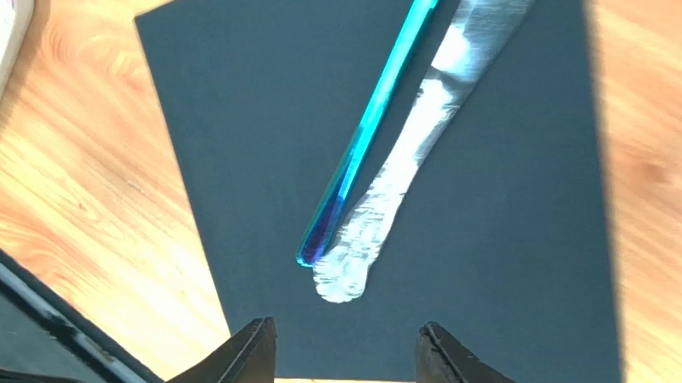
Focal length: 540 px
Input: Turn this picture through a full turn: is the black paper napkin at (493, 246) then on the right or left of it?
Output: right
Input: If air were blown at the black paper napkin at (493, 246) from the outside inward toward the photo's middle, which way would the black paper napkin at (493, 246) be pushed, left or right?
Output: left
